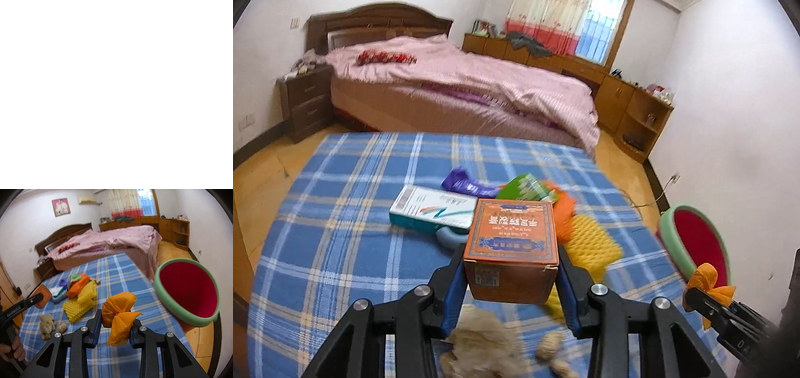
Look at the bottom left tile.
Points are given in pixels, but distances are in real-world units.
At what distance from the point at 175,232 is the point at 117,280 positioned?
2.668 meters

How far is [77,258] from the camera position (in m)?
1.135

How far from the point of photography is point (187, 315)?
0.126 m

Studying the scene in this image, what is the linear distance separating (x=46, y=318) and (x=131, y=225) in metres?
3.301

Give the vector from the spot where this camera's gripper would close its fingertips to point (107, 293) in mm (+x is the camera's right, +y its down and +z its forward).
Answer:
(-19, -21, 122)

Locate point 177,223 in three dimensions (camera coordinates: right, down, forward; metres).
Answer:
(1.683, -1.725, 1.474)

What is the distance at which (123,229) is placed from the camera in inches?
70.90

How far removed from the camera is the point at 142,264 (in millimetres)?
797

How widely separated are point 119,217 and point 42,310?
3550mm

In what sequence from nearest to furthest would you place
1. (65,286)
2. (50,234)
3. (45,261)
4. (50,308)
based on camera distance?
(50,308), (65,286), (45,261), (50,234)

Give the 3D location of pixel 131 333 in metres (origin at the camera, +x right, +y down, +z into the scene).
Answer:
(0.016, 0.042, 0.075)

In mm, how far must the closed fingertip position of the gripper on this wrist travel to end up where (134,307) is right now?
84

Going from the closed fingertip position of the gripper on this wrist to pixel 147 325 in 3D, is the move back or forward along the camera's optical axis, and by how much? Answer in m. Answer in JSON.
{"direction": "forward", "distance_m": 0.030}

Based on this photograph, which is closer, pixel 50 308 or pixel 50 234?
pixel 50 308

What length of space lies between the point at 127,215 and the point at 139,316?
3.596m

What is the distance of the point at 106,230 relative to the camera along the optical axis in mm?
2982

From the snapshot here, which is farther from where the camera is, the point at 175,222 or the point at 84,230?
the point at 84,230

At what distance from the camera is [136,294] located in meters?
0.228

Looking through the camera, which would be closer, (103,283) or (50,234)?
(103,283)

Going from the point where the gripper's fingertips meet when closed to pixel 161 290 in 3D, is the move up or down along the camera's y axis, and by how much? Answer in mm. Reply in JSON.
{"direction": "up", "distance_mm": 31}

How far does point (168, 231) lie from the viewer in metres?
1.934

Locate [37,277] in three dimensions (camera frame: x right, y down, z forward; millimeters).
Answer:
(-1771, -263, 1493)

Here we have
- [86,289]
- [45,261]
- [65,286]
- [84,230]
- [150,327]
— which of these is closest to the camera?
[150,327]

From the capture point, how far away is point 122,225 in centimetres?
261.0

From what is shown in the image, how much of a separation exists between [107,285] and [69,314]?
0.472ft

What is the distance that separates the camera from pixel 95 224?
2.792 metres

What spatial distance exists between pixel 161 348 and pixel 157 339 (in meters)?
0.012
